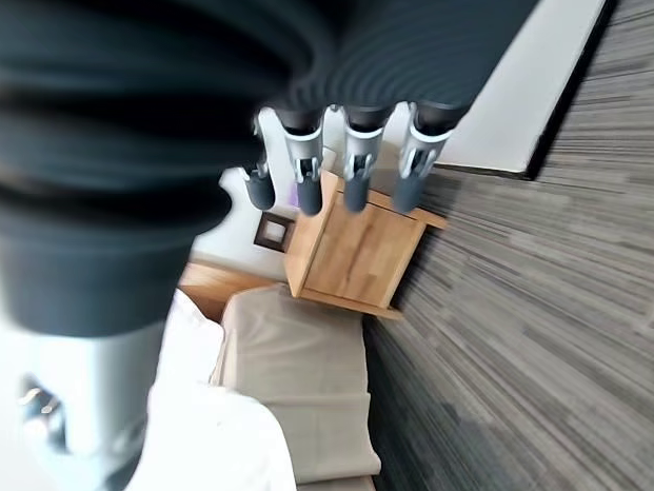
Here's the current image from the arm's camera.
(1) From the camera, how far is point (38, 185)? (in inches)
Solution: About 3.0 inches.
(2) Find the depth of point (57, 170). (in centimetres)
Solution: About 7.3 centimetres.
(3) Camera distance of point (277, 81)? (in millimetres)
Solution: About 69 millimetres.
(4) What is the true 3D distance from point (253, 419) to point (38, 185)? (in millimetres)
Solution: About 610 millimetres.
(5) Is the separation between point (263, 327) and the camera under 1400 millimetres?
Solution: Yes.
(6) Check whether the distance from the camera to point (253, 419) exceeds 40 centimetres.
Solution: Yes.
